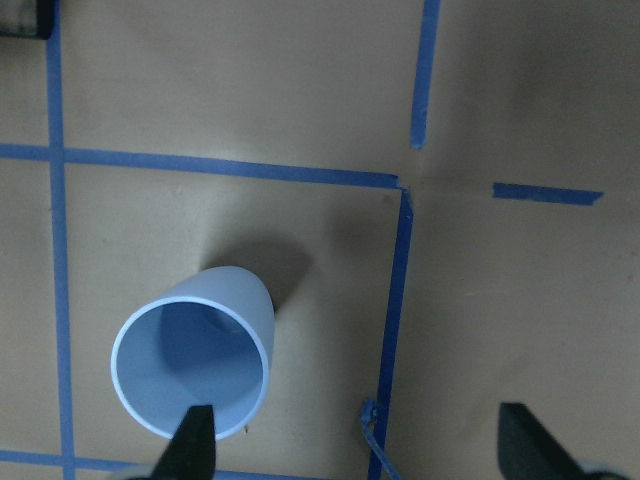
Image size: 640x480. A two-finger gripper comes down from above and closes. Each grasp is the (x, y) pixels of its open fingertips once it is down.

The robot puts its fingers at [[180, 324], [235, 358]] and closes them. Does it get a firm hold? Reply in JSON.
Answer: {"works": false, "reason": "misses"}

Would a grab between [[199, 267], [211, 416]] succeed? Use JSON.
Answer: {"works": true}

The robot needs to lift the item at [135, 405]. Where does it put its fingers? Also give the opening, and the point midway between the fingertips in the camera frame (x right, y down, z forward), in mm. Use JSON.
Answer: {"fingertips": [[134, 304], [274, 385]], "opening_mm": 90, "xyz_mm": [-66, 60, 259]}

